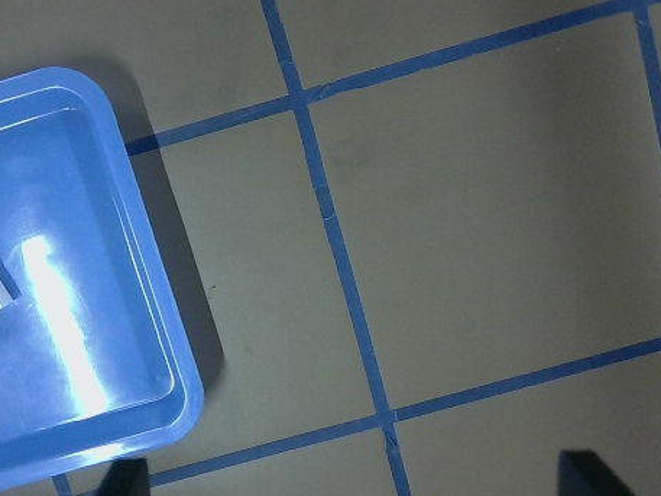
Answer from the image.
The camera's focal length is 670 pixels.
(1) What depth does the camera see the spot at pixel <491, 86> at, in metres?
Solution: 0.460 metres
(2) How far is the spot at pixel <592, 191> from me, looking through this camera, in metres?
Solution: 0.477 metres
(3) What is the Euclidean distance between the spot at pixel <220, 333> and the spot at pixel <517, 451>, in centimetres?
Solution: 23.9 centimetres
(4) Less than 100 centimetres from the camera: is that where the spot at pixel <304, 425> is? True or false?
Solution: true
